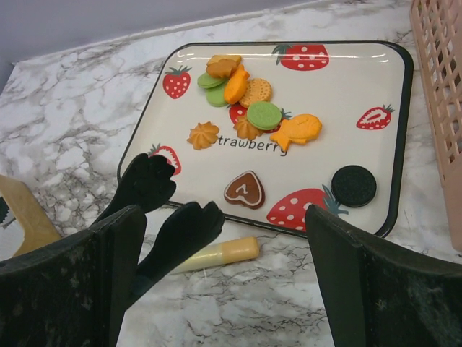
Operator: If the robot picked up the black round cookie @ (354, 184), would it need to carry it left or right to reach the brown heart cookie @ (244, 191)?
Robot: left
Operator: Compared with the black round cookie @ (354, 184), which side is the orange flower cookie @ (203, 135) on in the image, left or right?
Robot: left
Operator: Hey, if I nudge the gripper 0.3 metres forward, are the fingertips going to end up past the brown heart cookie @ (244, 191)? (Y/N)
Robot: Y
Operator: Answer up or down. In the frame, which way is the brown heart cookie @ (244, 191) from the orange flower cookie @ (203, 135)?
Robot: down
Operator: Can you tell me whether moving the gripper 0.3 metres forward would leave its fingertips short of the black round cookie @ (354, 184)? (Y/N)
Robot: N
